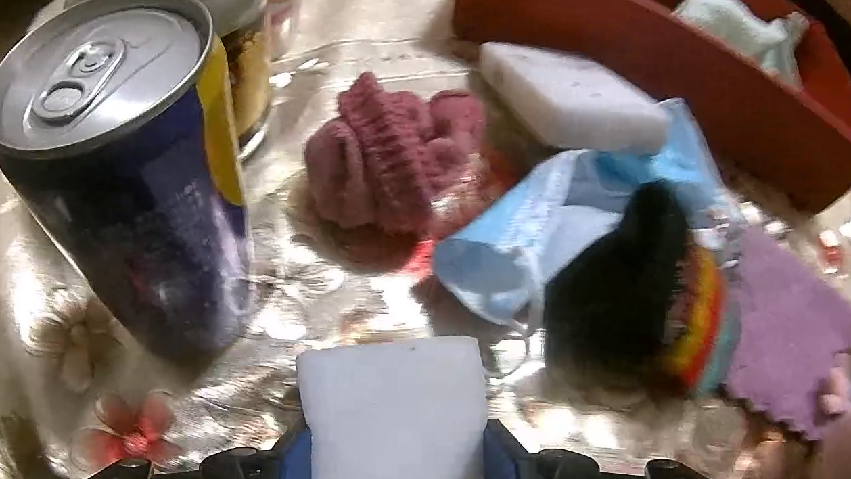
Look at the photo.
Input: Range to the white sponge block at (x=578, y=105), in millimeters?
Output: Looks like 182 millimeters.
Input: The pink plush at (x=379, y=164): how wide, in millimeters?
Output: Just about 58 millimeters.
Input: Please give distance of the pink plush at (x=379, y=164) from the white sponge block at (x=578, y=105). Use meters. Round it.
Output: 0.09 meters
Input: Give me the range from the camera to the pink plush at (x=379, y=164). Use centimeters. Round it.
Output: That's 17 centimeters.
